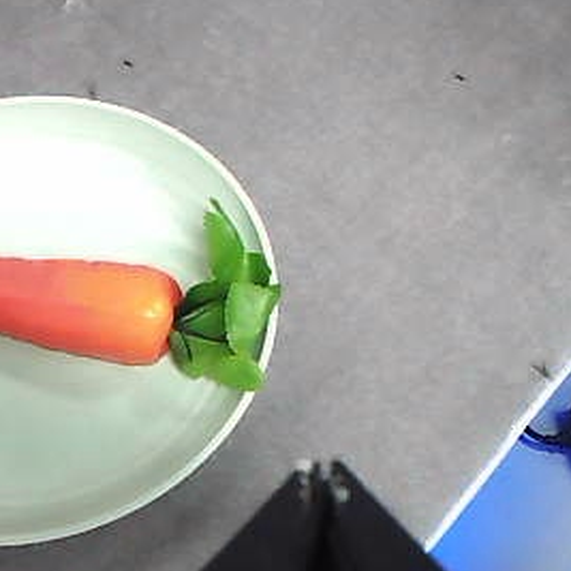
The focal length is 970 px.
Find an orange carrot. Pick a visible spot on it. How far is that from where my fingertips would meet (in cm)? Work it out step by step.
Where the fingertips would meet: at (321, 494), depth ≈ 13.3 cm
Orange carrot: at (99, 309), depth ≈ 37.6 cm
Ahead = object depth - fingertip depth = 37.6 - 13.3 = 24.3 cm
Right of the fingertips ≈ -8.6 cm
Down from the fingertips ≈ -2.3 cm
Total distance = √(ahead² + right² + down²) = √(24.3² + (-8.6)² + (-2.3)²) = 25.9 cm
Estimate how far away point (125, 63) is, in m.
0.475
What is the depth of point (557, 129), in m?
0.477
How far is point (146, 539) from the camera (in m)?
0.373
